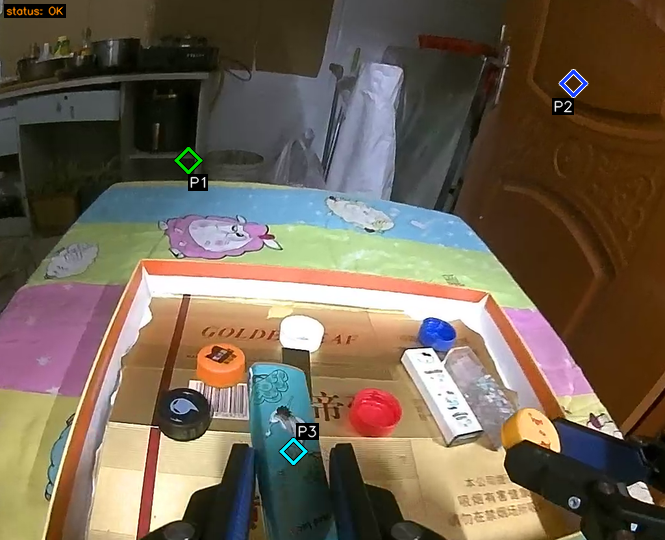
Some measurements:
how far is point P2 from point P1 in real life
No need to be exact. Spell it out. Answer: One hundred forty-six centimetres.
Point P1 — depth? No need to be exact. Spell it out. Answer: One hundred sixty-two centimetres.
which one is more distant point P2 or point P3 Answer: Point P2.
